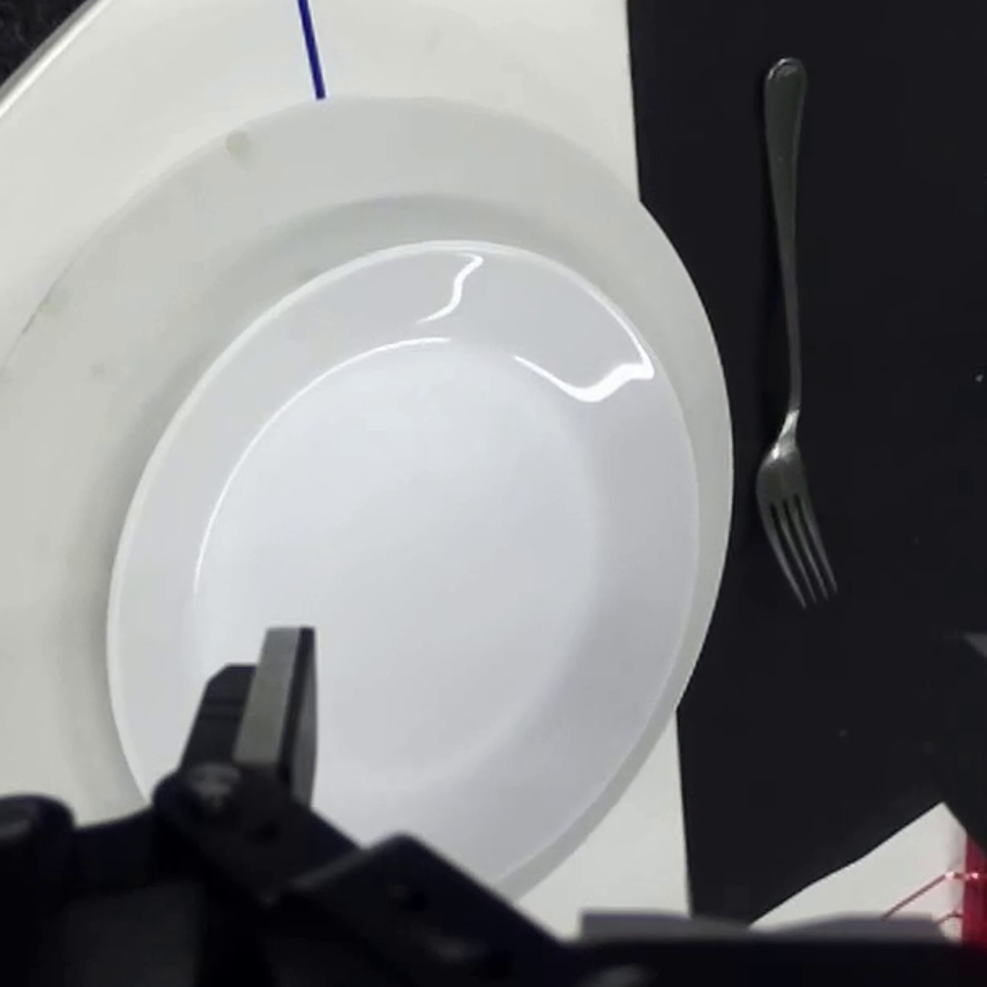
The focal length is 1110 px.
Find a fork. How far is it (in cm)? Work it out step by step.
Pixel: (786, 273)
Endpoints: (767, 69), (801, 602)
Apparent size = sqrt((801 - 767)^2 + (602 - 69)^2) = 534 px
Real size: about 18.8 cm
Distance from the camera = focal length * real size / apparent size = 1110 * 18.8 / 534 = 39.1 cm
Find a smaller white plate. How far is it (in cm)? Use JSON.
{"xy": [429, 520], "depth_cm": 31.3}
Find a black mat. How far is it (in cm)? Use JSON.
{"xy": [947, 242], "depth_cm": 42.1}
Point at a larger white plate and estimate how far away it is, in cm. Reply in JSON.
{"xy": [30, 453], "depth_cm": 24.1}
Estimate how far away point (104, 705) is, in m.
0.267
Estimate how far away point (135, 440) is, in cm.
25.6
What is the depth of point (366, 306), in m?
0.282
